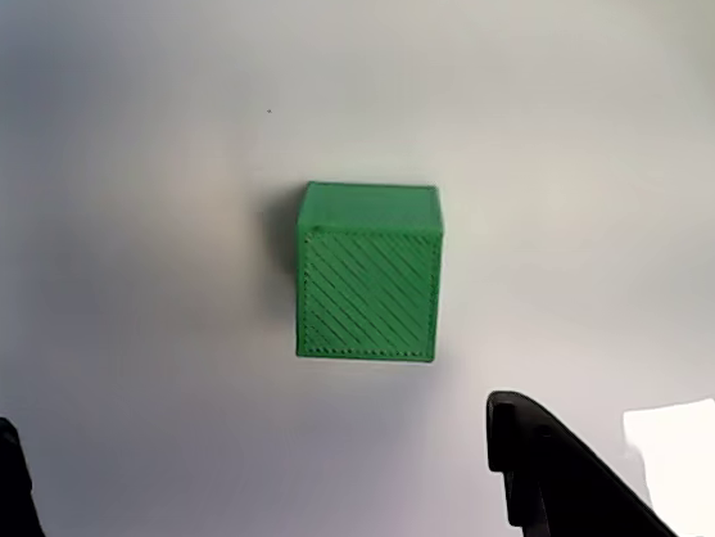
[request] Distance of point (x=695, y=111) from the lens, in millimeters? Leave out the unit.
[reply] 110
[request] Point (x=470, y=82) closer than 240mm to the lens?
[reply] Yes
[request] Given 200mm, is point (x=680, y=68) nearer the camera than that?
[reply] Yes
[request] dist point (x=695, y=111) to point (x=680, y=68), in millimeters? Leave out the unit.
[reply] 8
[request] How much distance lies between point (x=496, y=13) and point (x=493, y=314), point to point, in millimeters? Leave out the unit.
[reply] 54
